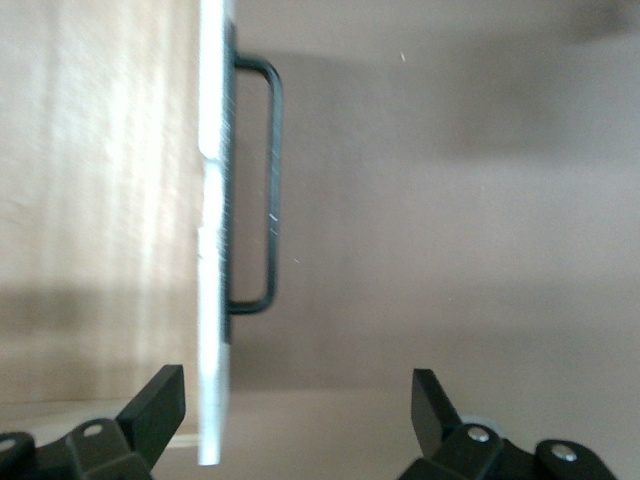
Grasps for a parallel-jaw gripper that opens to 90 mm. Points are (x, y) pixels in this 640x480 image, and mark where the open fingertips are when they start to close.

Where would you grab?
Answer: [[257, 189], [291, 193]]

